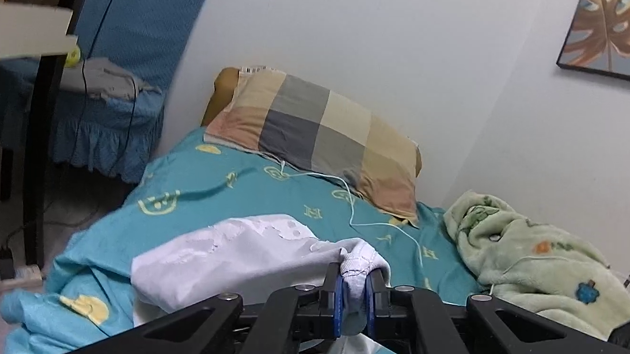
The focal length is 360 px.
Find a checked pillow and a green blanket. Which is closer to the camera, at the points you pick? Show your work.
Checked pillow: at (318, 143), depth: about 108.0 cm
Green blanket: at (531, 261), depth: about 65.1 cm
Comparison: 65.1 < 108.0
Closer to the camera: green blanket
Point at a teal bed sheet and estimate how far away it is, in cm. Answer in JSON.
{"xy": [266, 190], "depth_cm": 76.7}
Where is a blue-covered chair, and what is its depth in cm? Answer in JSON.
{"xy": [128, 48], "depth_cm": 102.2}
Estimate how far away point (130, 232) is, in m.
0.420
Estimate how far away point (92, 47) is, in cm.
95.0
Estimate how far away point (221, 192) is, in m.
0.656
